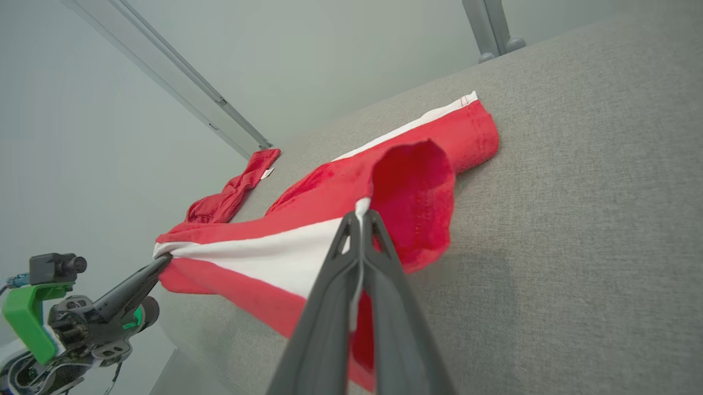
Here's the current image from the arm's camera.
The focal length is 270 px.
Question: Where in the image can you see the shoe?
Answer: shoe not visible

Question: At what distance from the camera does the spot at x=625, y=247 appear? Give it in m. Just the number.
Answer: 0.148

